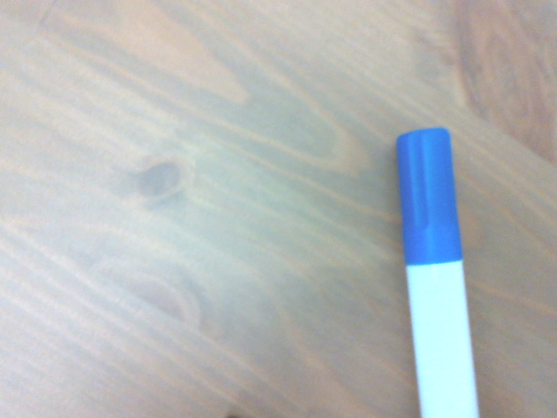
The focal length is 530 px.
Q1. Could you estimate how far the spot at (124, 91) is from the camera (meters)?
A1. 0.147

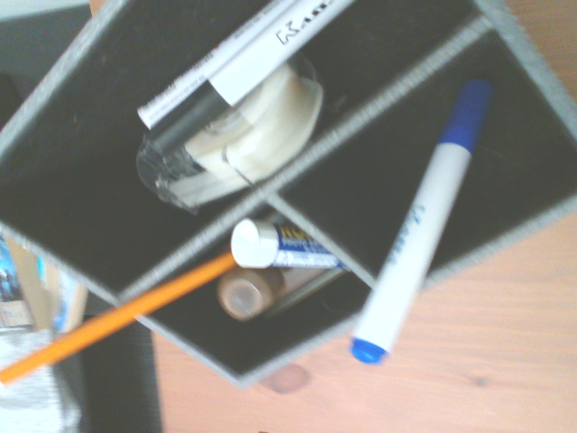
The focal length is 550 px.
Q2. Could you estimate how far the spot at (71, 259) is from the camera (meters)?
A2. 0.218

